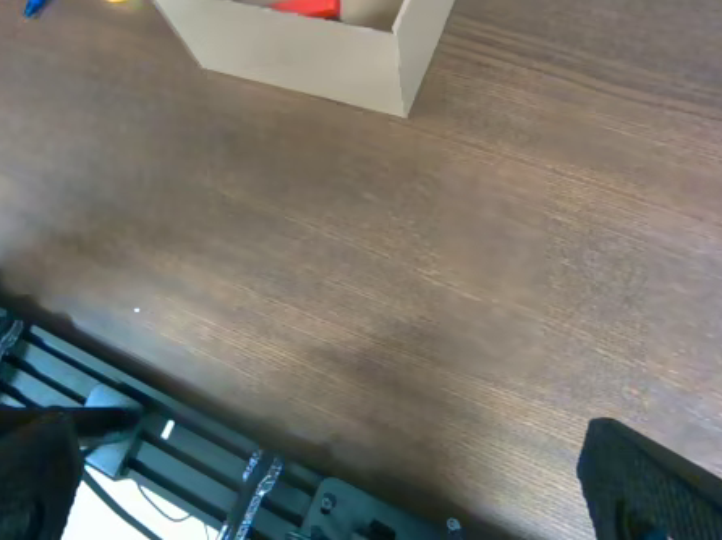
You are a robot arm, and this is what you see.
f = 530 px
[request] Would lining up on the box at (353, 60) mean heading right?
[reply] yes
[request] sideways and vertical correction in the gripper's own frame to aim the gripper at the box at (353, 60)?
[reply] 0.5 inches to the right, 1.5 inches up
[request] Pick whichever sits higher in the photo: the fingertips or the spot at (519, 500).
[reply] the fingertips
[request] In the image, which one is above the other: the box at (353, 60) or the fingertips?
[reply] the box at (353, 60)
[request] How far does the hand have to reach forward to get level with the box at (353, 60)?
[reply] approx. 12.6 inches
